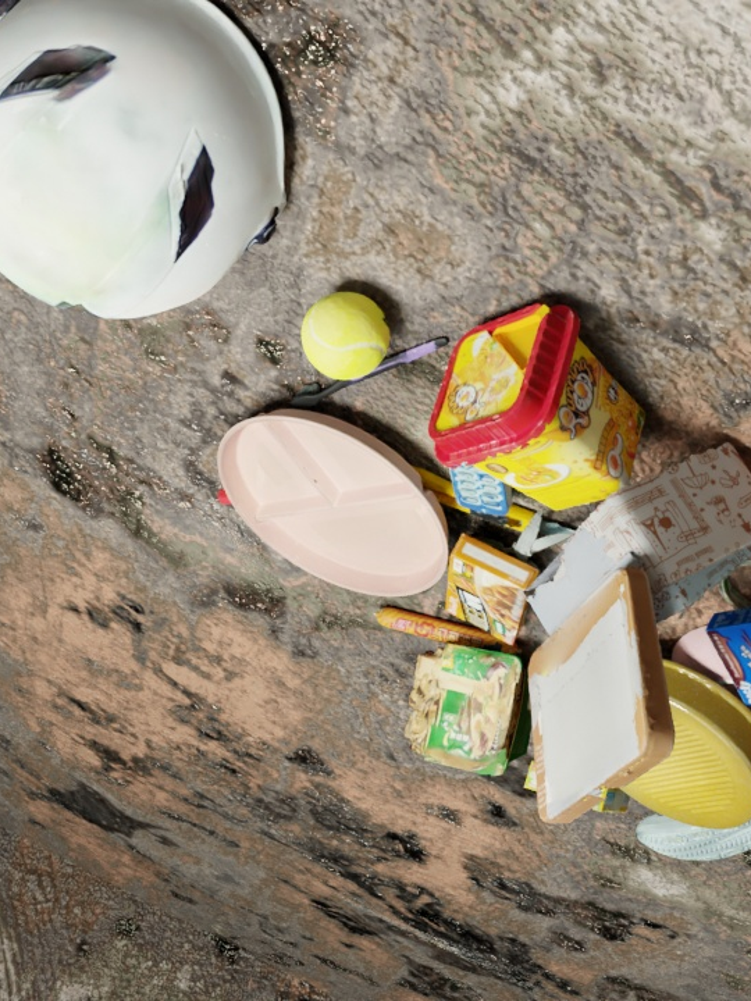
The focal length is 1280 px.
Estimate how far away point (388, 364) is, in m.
1.01
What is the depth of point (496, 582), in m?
1.15
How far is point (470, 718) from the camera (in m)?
1.23
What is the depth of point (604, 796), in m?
1.36
